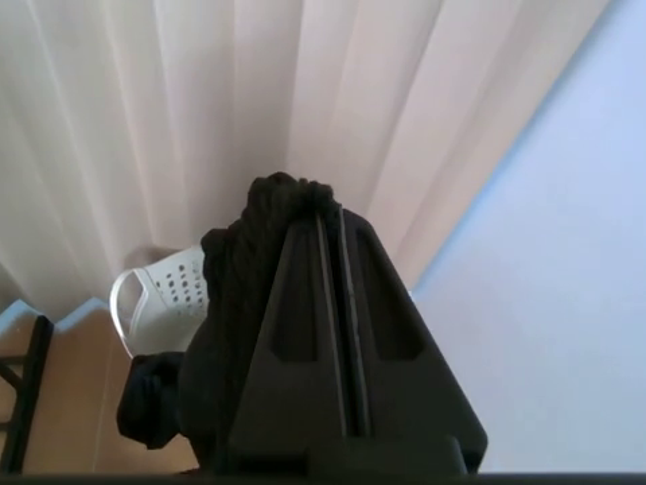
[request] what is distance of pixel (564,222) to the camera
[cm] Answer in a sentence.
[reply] The distance from the camera to pixel (564,222) is 71.1 centimetres.
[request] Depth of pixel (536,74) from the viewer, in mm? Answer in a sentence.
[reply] The camera is separated from pixel (536,74) by 704 millimetres.
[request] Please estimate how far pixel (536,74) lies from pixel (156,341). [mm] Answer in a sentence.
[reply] As the crow flies, pixel (536,74) to pixel (156,341) is 957 millimetres.
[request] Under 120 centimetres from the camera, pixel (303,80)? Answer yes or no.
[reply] yes
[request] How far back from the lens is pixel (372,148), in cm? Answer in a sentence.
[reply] Pixel (372,148) has a depth from the camera of 79.6 centimetres.
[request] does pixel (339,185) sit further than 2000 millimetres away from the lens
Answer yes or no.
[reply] no
